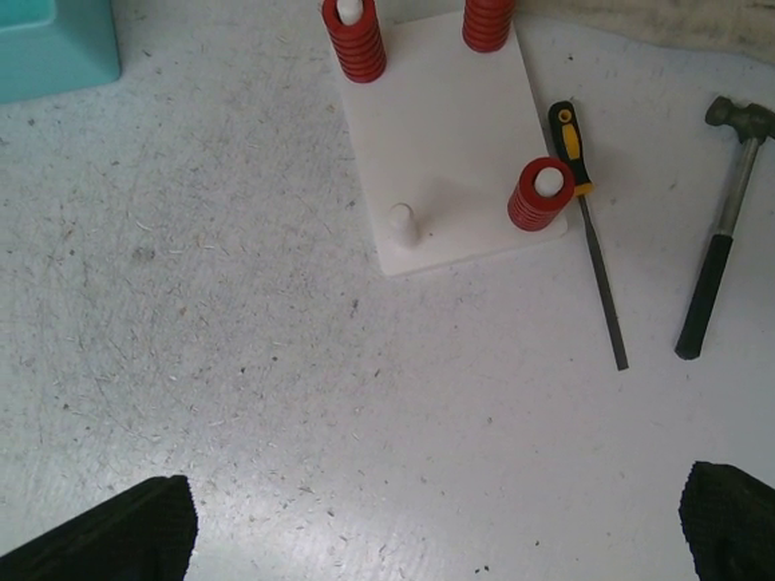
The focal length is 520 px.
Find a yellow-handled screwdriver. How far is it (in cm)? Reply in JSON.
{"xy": [564, 118], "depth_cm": 33.1}
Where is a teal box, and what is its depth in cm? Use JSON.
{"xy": [58, 40], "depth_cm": 30.9}
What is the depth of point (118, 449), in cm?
33.3
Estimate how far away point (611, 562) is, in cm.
32.2
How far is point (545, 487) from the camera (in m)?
0.326
